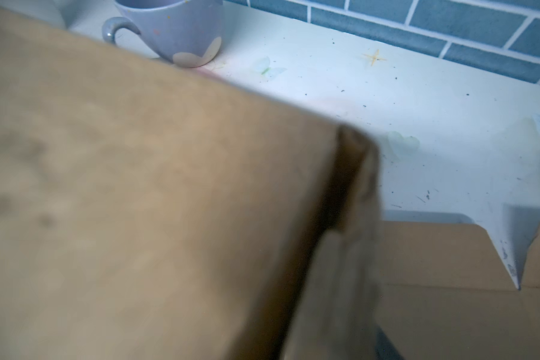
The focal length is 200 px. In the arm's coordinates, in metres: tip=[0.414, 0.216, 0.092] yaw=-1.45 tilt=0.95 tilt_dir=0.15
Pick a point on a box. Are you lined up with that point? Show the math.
Box: pixel (453, 310)
Where the gripper would land, going straight down: (295, 304)
Gap right in the image ~ 0.122 m
Gap up in the image ~ -0.005 m
Image right, in the arm's axes = (cos(yaw), sin(yaw)) = (cos(-1.45), sin(-1.45)) = (0.121, -0.993)
Image up, in the arm's axes = (-sin(yaw), cos(yaw)) = (0.993, 0.121)
Move = gap right * image right + gap up * image up = 0.122 * (0.121, -0.993) + (-0.005) * (0.993, 0.121) = (0.010, -0.122) m
Goal = tip + move = (0.414, 0.216) + (0.010, -0.122) = (0.424, 0.094) m
Distance to move = sqrt(0.010**2 + (-0.122)**2) = 0.122 m
Lined up (within 0.02 m)? 0.122 >= 0.02, so no
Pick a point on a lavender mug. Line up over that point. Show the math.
Lavender mug: pixel (177, 26)
Where the gripper would land, going straight down: (295, 304)
Gap right in the image ~ -0.125 m
Gap up in the image ~ 0.252 m
Image right, in the arm's axes = (cos(yaw), sin(yaw)) = (cos(-1.45), sin(-1.45)) = (0.121, -0.993)
Image up, in the arm's axes = (-sin(yaw), cos(yaw)) = (0.993, 0.121)
Move = gap right * image right + gap up * image up = -0.125 * (0.121, -0.993) + 0.252 * (0.993, 0.121) = (0.235, 0.155) m
Goal = tip + move = (0.414, 0.216) + (0.235, 0.155) = (0.649, 0.371) m
Distance to move = sqrt(0.235**2 + 0.155**2) = 0.282 m
Lined up to begin with (within 0.02 m)? 0.282 >= 0.02, so no
